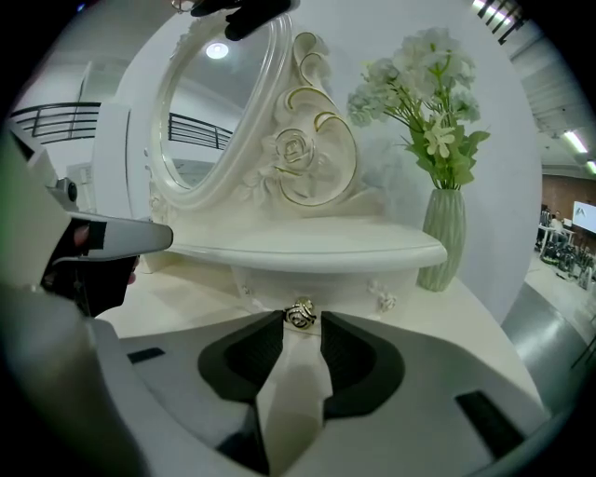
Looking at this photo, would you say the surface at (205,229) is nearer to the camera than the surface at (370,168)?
Nope
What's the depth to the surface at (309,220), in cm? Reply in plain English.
Looking through the camera, the surface at (309,220) is about 19.1 centimetres away.
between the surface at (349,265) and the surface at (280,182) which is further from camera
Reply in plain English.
Between the surface at (349,265) and the surface at (280,182), the one lying at greater depth is the surface at (280,182).
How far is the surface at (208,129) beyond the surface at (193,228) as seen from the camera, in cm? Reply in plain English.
Taking the surface at (193,228) as the reference, the surface at (208,129) is farther away by 282.7 centimetres.
